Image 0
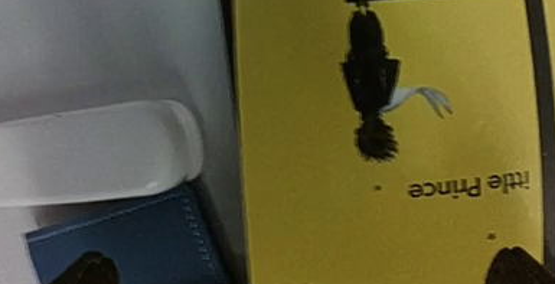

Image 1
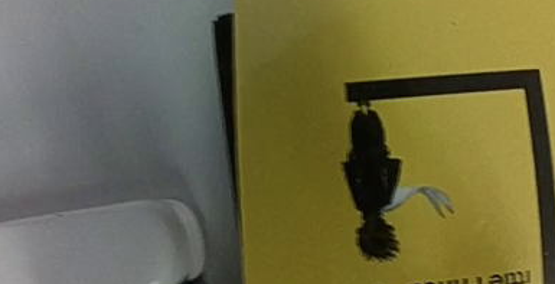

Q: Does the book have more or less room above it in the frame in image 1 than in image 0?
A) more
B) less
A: A)
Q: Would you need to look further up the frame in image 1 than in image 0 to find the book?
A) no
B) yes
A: A)
